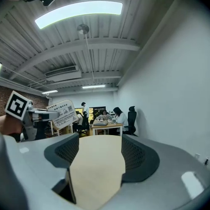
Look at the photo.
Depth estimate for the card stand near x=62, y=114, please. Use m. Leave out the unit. 0.23
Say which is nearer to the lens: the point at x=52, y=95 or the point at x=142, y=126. point at x=142, y=126
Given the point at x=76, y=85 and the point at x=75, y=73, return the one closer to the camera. point at x=75, y=73
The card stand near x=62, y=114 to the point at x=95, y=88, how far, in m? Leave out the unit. 3.79
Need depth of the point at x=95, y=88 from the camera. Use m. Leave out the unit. 3.84
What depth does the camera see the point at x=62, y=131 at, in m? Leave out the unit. 2.93
